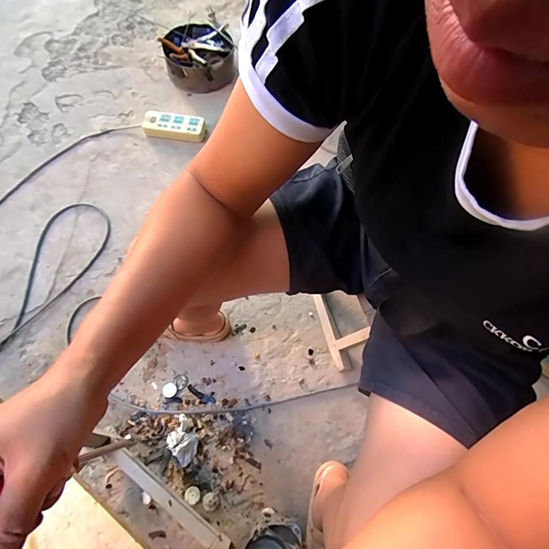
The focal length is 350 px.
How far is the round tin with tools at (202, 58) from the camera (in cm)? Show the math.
Opposite edges: (164, 56), (235, 56)
Actual span: about 25.3 cm
Span in the image = 235 - 164 = 71 px
Distance from the camera = focal length * actual span / span in the image = 350 * 25.3 / 71 = 124.7 cm
